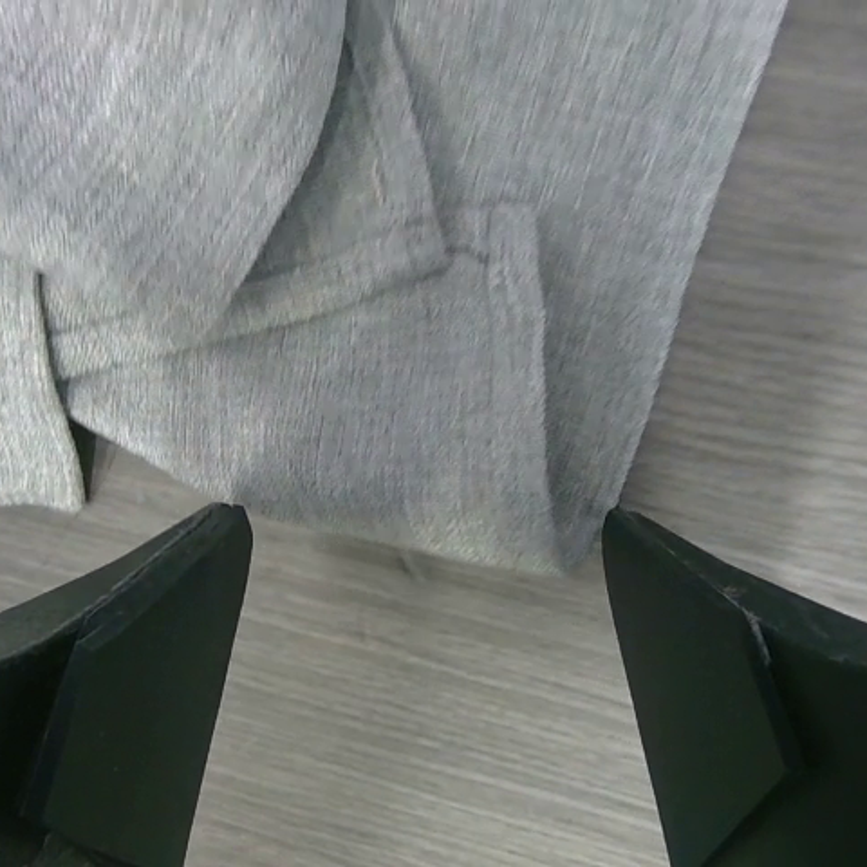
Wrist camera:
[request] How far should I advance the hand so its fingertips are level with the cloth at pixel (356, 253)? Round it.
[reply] About 5 cm, forward only.
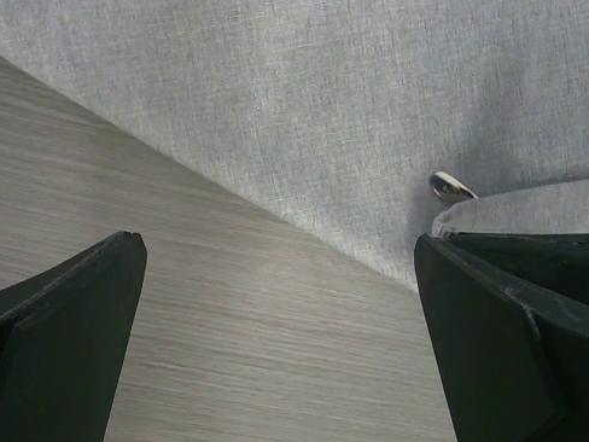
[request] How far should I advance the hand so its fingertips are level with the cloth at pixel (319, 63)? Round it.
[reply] About 14 cm, forward only.
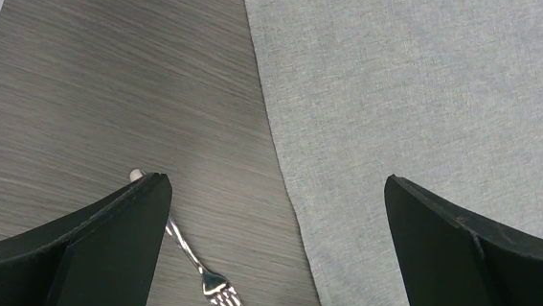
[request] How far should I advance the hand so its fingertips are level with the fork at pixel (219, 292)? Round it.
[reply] About 2 cm, forward only.
